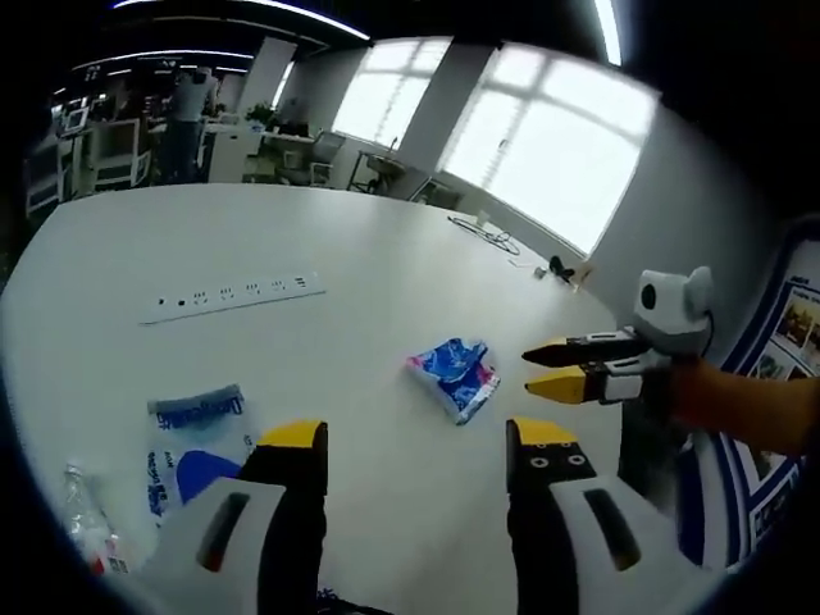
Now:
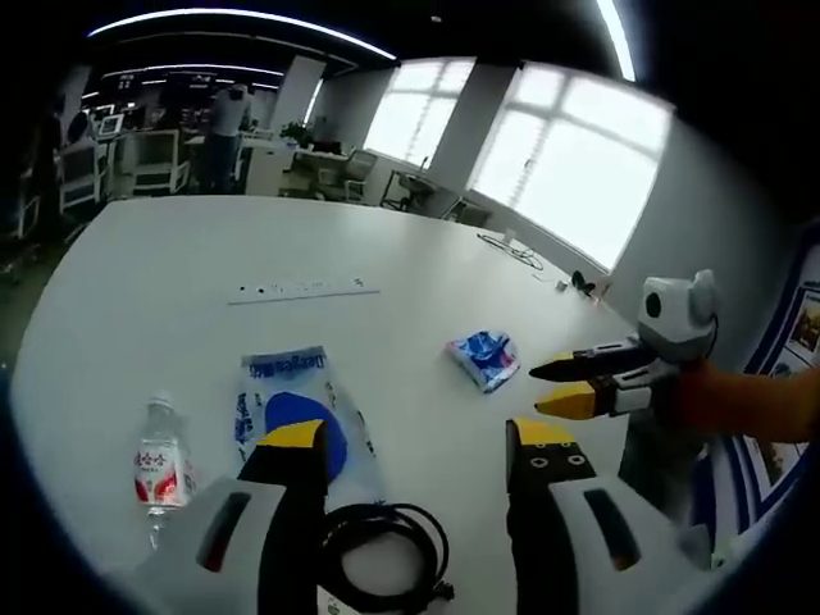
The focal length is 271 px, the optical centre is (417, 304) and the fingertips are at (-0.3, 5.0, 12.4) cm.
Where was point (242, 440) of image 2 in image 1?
[158, 511]
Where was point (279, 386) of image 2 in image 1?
[191, 440]
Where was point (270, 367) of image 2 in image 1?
[179, 415]
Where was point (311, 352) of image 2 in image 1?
[224, 396]
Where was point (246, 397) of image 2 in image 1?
[156, 457]
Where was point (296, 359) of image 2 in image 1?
[206, 405]
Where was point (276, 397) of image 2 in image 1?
[187, 456]
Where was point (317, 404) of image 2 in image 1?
[232, 465]
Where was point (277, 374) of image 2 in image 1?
[187, 425]
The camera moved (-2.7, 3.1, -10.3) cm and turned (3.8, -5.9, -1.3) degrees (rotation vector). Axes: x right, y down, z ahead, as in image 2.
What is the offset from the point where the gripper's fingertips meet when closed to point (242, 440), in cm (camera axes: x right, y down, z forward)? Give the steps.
In image 1: (158, 511)
Lens distortion: too large to triangulate
Depth by eye ≈ 18.9 cm
Right of the camera ≈ -16.2 cm
Down from the camera ≈ 12.6 cm
Offset = (right, down, depth) - fingertips = (-16.2, 12.6, 18.9) - (-0.3, 5.0, 12.4) = (-15.9, 7.6, 6.5) cm
If I closed now, would that point be between the fingertips? no
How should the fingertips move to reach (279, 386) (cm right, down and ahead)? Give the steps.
In image 1: (191, 440)
Lens distortion: too large to triangulate
Depth by eye ≈ 25.6 cm
Right of the camera ≈ -14.8 cm
Down from the camera ≈ 8.9 cm
Offset = (right, down, depth) - fingertips = (-14.8, 8.9, 25.6) - (-0.3, 5.0, 12.4) = (-14.5, 3.9, 13.2) cm
If I closed now, would that point be between the fingertips? no
